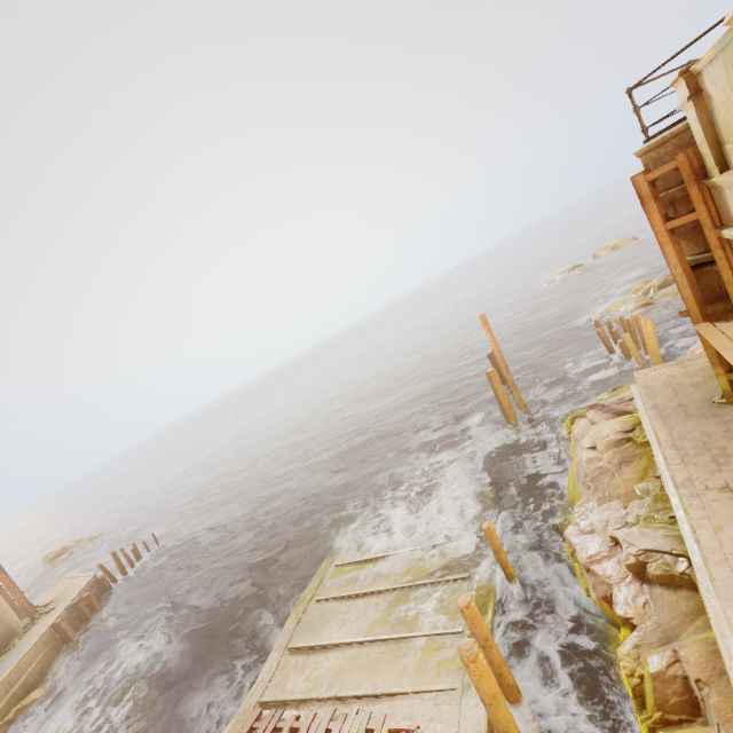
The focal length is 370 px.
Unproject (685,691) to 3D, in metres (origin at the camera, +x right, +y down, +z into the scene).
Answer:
(4.38, 4.45, 5.03)

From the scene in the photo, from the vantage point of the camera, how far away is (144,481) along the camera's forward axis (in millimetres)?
78500

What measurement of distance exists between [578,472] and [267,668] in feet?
35.5

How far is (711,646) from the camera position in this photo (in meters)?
5.21

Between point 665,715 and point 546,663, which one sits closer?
point 665,715

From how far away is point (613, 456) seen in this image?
9.43 meters

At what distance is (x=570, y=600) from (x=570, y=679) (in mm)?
1933

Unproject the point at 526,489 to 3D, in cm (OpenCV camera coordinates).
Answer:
(605, 466, 1387)

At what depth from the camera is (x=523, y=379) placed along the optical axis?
78.1ft

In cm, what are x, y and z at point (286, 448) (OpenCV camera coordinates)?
(-867, 892, 3994)

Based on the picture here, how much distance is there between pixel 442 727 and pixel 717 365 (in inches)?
339

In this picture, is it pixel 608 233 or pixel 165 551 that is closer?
pixel 165 551

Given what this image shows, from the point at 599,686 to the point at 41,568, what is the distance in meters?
65.5

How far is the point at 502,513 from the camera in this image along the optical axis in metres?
13.1

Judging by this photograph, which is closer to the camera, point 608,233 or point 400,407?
point 400,407

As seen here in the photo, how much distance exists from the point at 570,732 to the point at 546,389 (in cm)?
1628

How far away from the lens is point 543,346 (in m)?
27.8

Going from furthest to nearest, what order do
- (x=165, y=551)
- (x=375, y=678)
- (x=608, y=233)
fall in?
(x=608, y=233)
(x=165, y=551)
(x=375, y=678)

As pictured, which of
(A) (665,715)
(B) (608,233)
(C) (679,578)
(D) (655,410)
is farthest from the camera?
(B) (608,233)

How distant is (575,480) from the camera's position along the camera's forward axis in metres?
10.9

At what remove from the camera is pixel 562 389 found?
64.8 ft

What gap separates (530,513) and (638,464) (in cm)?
473

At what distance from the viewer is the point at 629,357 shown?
1673cm
